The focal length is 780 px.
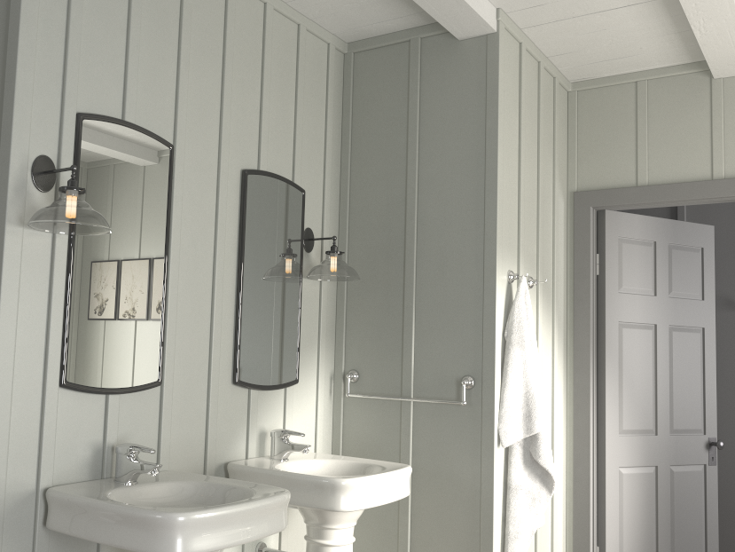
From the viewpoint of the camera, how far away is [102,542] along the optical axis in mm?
2008

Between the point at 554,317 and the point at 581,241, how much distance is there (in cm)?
46

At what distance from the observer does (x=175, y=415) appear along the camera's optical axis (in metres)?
2.67

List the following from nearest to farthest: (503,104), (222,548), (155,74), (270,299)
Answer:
(222,548)
(155,74)
(270,299)
(503,104)

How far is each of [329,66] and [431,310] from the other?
47.7 inches

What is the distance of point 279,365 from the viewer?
3.19 m

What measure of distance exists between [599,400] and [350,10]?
2.26 m

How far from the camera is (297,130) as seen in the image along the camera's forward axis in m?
3.35

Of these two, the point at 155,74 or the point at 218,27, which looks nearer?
the point at 155,74

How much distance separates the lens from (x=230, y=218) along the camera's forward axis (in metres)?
2.96

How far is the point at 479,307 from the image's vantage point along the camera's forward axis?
129 inches

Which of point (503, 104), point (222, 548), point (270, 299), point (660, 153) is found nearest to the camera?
point (222, 548)

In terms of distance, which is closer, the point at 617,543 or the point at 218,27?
the point at 218,27

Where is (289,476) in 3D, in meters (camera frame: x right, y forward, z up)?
(-0.27, 2.70, -0.69)

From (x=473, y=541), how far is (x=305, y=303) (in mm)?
1190

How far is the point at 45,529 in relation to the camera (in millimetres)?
2177

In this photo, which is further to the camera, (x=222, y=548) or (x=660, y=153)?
(x=660, y=153)

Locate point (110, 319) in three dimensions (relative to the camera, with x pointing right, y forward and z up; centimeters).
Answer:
(-81, 240, -14)

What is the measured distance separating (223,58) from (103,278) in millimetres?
1046

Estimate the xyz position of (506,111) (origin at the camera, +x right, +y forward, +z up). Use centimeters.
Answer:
(59, 344, 70)

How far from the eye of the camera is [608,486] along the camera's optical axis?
401 cm

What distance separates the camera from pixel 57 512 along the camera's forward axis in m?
2.12

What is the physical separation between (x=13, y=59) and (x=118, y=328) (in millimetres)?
860
